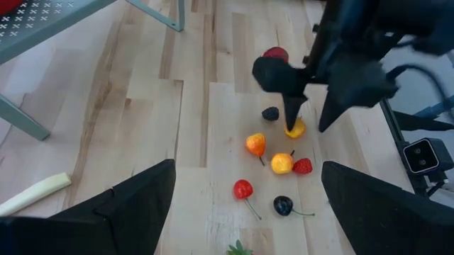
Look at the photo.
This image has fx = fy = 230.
Seen from the camera, to align the gripper with the dark berry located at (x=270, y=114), should I move the dark berry right or left?
Answer:
left
To open up the sideways distance to the dark berry, should the arm shift left or right as seen by the wrist camera?
Answer:
left
Turn the image a quarter turn anticlockwise: which of the dark berry or the red strawberry located at (x=303, y=165) is then nearer the left-hand edge?
Answer:
the dark berry
